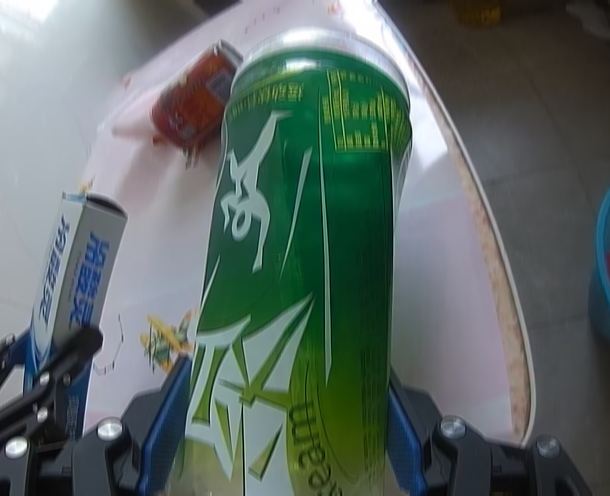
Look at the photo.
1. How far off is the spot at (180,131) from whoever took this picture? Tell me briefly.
About 25.7 cm.
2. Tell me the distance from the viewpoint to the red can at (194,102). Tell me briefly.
Depth: 24.2 cm.
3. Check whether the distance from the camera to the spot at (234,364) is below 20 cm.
Yep.
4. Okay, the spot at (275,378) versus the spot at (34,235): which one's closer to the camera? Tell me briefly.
Should be the spot at (275,378).
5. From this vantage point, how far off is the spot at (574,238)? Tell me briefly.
About 51.1 cm.
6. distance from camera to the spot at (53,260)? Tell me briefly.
The camera is 13.7 cm from the spot at (53,260).
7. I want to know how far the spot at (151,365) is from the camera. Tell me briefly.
The spot at (151,365) sits about 24.3 cm away.
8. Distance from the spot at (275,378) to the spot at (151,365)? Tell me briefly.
Somewhere around 20.9 cm.
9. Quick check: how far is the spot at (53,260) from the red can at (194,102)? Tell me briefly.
It comes to 16.4 cm.
